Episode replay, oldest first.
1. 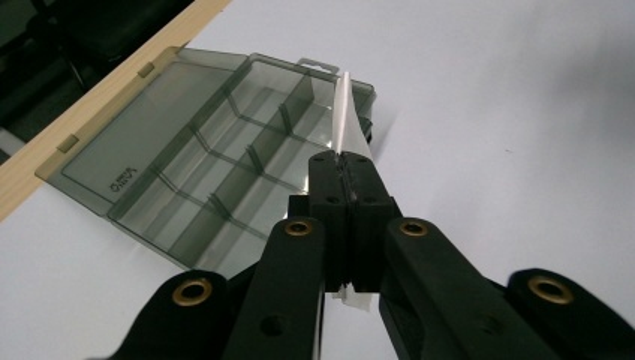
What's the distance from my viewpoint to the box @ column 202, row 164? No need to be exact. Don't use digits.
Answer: Three hundred millimetres.
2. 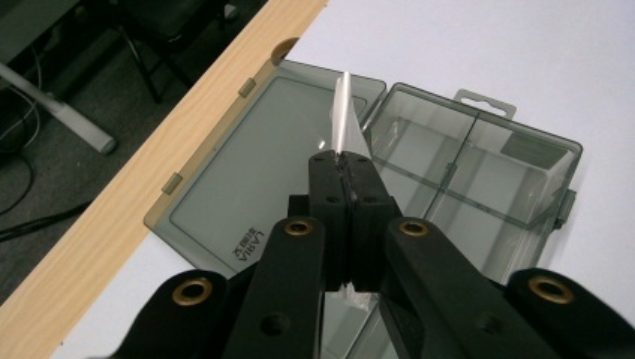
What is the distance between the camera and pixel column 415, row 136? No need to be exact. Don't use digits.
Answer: Two hundred sixty-nine millimetres.
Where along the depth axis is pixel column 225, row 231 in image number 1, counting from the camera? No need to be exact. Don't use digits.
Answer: Two hundred sixty-one millimetres.
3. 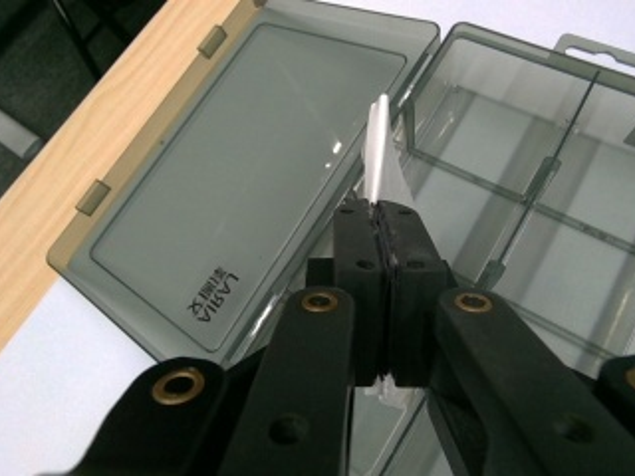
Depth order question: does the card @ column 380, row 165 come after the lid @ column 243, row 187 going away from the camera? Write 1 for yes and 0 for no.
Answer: 0
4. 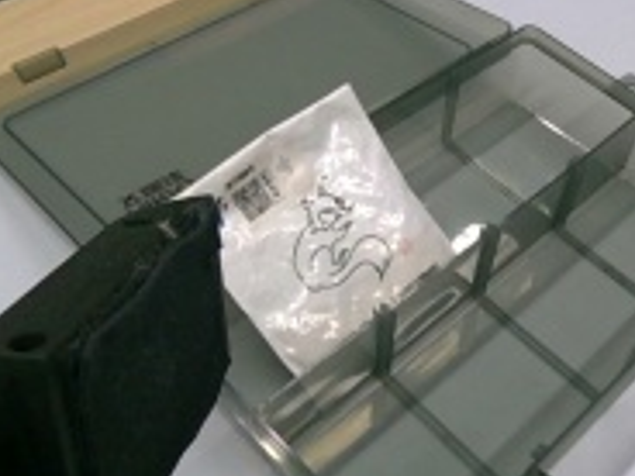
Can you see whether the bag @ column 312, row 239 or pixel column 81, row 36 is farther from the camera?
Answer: Pixel column 81, row 36.
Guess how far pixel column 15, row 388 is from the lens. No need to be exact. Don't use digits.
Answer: Seventy-one millimetres.
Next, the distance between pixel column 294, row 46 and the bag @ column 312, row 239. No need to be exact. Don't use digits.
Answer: One hundred thirty-six millimetres.
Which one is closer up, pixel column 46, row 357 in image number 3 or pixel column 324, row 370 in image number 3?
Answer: Pixel column 324, row 370 in image number 3.
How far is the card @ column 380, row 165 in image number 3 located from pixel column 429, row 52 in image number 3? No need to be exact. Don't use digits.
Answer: Eighty-nine millimetres.
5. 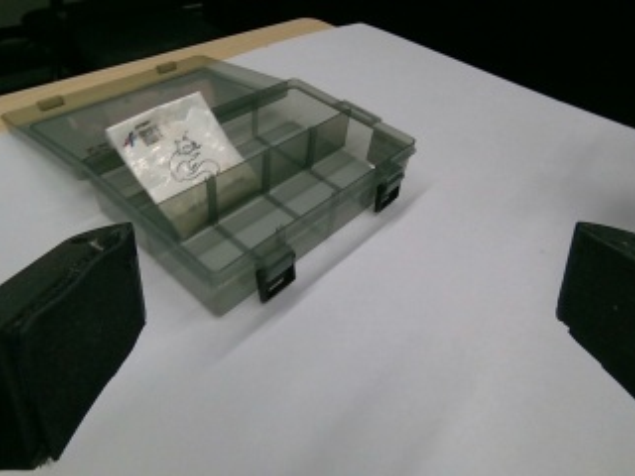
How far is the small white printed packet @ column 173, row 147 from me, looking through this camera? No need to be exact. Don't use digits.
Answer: Two hundred ninety-six millimetres.
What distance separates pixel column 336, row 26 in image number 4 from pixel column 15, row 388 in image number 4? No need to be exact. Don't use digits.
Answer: Three hundred seventeen millimetres.
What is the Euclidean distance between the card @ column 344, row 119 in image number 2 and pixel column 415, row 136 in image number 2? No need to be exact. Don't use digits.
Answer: One hundred forty-four millimetres.
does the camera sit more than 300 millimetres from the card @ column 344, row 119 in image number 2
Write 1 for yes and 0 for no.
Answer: 0
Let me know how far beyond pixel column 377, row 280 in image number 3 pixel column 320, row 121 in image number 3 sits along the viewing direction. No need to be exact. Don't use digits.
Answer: One hundred forty-four millimetres.
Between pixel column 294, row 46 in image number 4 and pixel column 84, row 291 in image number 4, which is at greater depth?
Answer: Pixel column 294, row 46 in image number 4.
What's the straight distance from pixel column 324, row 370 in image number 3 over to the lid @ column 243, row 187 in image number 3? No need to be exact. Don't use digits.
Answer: One hundred eighty millimetres.
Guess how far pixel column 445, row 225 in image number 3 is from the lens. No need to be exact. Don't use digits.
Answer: Two hundred one millimetres.
